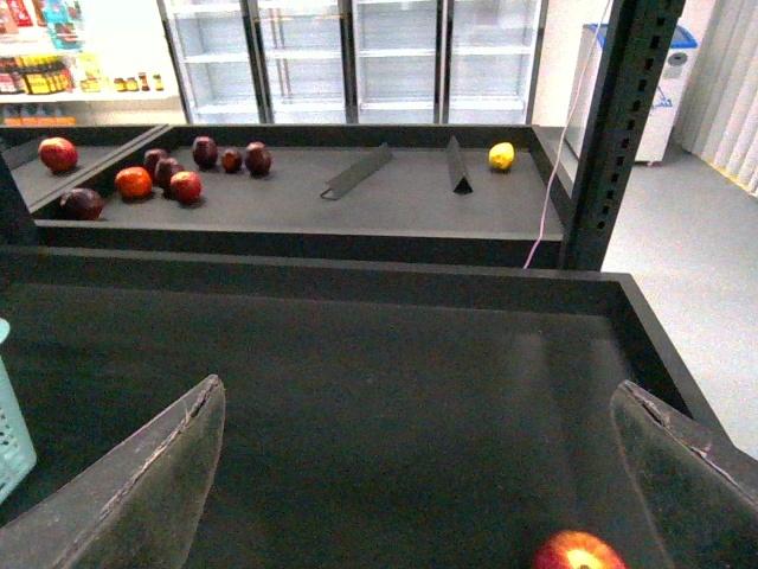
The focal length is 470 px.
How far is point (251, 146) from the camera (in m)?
1.301
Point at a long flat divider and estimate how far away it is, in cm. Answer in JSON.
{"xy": [357, 174], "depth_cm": 125.8}
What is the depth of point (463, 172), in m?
1.178
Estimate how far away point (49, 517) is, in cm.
6.3
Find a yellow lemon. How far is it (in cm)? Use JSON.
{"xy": [501, 155], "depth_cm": 126.1}
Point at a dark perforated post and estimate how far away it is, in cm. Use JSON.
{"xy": [617, 119], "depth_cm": 62.0}
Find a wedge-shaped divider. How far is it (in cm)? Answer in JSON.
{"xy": [458, 167], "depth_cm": 121.4}
